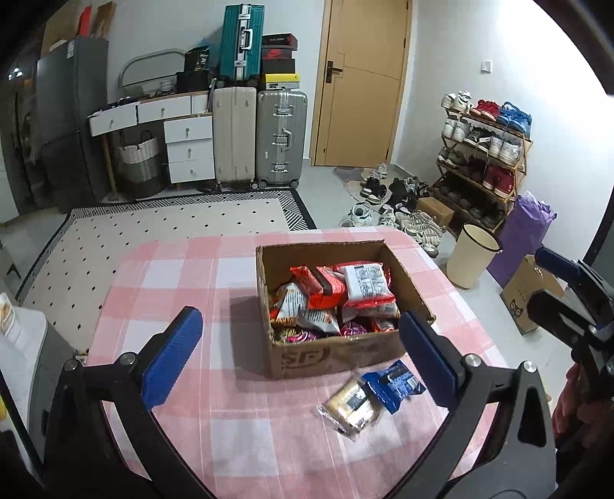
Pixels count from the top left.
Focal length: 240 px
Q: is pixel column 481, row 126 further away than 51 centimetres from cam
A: yep
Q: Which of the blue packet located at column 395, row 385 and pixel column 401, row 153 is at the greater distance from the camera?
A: pixel column 401, row 153
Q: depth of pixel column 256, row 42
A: 113.9 centimetres
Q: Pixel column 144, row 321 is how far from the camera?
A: 30.1 centimetres
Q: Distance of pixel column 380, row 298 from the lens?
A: 26.2 centimetres
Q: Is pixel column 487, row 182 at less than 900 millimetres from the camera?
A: nope
